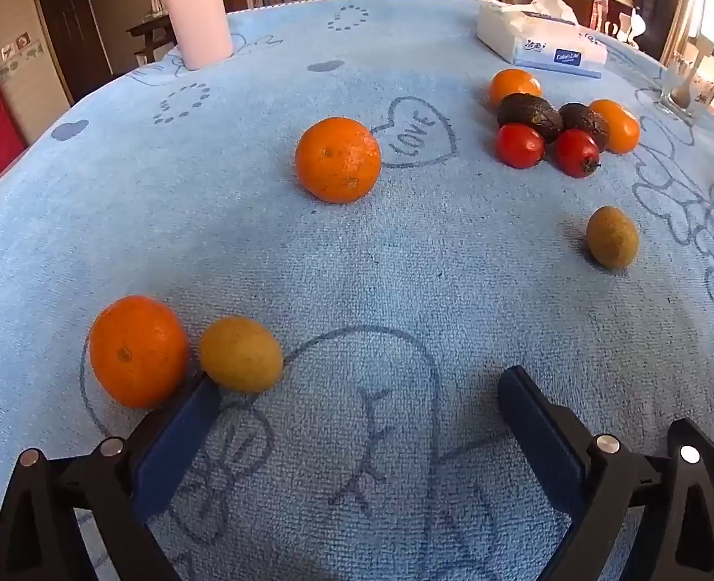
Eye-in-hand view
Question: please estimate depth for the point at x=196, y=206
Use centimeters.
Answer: 16.1

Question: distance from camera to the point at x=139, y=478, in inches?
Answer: 2.3

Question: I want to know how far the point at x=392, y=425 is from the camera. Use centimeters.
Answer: 10.2

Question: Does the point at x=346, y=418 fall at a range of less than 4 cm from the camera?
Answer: no

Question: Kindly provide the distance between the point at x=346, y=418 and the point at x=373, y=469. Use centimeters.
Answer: 1.9

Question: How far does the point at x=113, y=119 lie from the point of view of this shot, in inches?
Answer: 8.1

